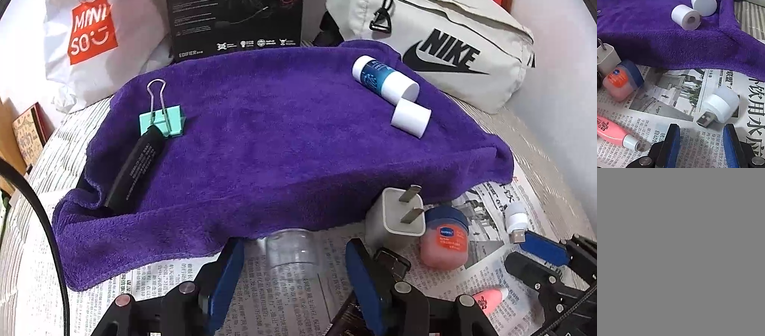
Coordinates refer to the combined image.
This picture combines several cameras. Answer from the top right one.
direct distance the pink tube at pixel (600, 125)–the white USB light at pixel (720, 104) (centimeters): 9.8
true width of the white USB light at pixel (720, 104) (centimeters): 2.3
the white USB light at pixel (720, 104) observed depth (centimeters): 11.2
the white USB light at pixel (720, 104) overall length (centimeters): 3.5
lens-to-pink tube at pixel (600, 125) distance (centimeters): 11.8
